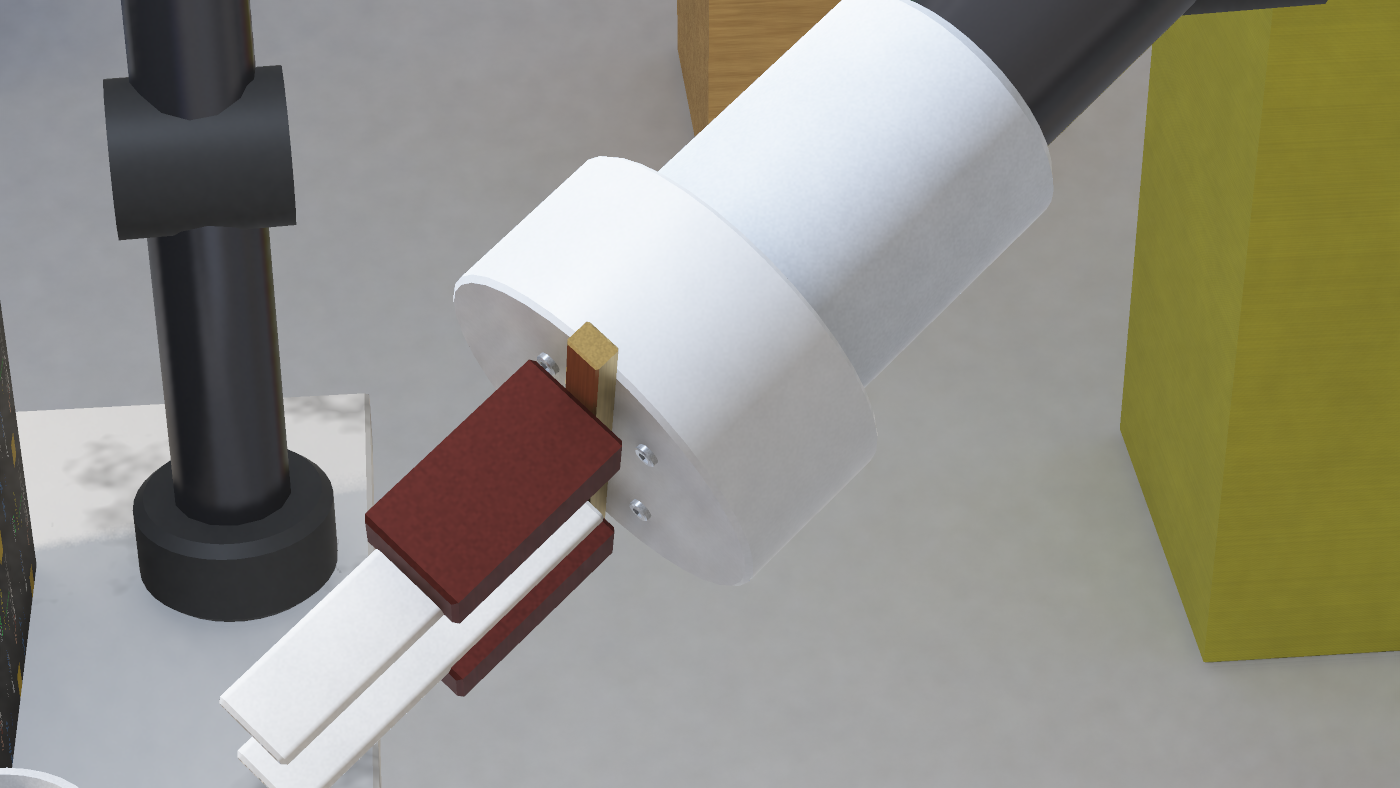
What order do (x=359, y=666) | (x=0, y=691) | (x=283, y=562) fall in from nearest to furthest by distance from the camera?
(x=359, y=666) → (x=0, y=691) → (x=283, y=562)

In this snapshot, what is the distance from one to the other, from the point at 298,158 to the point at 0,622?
80.14 inches

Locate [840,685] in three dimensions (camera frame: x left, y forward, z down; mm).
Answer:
(-105, 2476, 217)

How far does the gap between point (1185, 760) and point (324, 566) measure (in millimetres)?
1298

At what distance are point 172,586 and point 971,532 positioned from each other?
1.492m

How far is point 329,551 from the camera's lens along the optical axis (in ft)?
4.002

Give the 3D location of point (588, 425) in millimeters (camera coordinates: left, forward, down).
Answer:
(21, 622, 6)

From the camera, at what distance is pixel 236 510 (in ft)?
3.923

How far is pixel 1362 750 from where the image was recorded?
2.413 metres

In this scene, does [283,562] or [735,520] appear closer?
[735,520]

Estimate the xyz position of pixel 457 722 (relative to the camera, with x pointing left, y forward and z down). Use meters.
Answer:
(0.178, 2.440, 0.241)

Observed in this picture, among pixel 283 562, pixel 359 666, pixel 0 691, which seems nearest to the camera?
pixel 359 666

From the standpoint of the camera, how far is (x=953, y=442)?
2.742 meters

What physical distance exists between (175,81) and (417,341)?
1767 millimetres

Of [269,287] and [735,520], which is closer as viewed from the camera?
[735,520]

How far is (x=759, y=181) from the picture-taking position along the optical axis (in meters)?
0.646

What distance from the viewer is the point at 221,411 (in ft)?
3.845

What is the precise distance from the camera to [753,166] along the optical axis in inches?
25.51

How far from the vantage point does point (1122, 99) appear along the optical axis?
323.4cm

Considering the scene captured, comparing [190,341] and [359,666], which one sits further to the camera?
[190,341]

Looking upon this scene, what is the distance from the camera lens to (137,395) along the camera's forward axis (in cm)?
280.1

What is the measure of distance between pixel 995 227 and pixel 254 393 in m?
0.554

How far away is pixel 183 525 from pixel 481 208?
6.146ft
